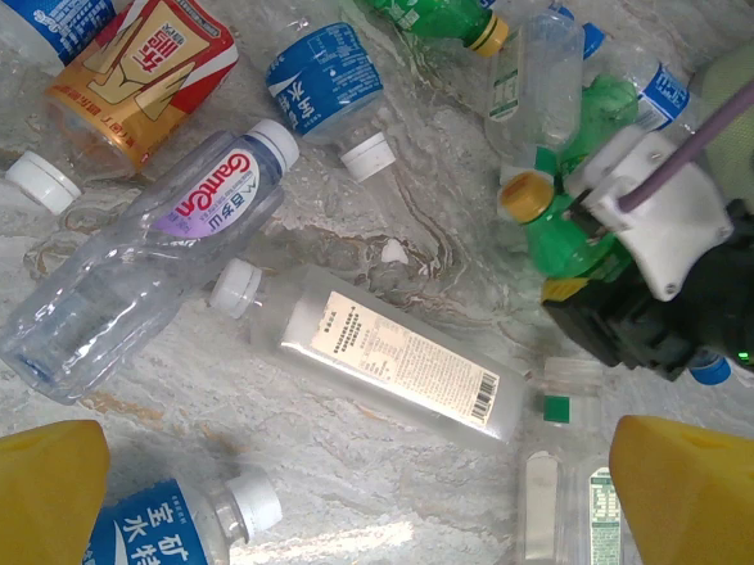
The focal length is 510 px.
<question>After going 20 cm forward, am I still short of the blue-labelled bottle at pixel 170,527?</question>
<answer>No.</answer>
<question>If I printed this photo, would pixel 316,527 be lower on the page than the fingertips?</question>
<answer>Yes.</answer>
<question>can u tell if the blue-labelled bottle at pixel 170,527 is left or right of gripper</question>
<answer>Left.</answer>
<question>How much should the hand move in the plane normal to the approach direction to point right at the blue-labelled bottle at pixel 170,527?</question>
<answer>Left 8.3 cm; down 13.6 cm.</answer>
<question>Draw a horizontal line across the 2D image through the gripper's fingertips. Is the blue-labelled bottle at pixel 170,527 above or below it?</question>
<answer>Below.</answer>
